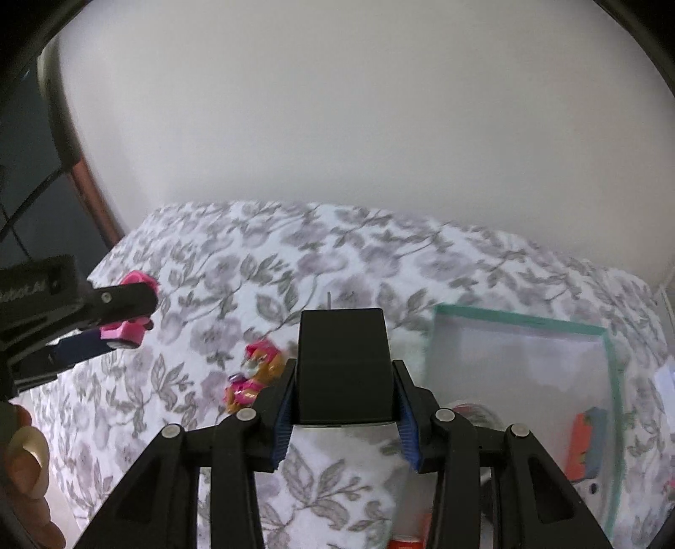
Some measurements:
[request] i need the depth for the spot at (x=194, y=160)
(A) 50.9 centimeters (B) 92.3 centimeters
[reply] (A)
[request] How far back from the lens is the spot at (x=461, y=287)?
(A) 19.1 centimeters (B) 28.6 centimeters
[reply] (B)
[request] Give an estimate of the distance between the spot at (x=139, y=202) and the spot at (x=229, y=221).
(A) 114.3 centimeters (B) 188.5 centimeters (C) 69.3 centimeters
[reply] (C)
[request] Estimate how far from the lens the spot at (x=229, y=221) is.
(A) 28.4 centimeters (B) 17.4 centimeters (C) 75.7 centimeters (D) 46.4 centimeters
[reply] (D)
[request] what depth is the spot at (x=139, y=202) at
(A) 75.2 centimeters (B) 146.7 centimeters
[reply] (A)
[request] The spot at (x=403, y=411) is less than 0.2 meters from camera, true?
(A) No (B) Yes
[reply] (B)
